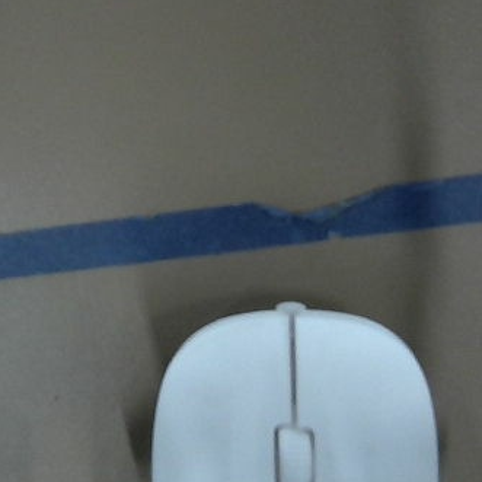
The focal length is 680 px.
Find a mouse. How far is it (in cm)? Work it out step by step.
Position in the image: (296, 431)
Opposite edges: (153, 458), (437, 458)
Size in pixels = 437 - 153 = 284 px
True size ≈ 5.6 cm
Depth = focal length · true size / size in pixels = 680 · 5.6 / 284 = 13.4 cm
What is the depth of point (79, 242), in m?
0.142
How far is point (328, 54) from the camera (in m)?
0.128
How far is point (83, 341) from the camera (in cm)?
14.9
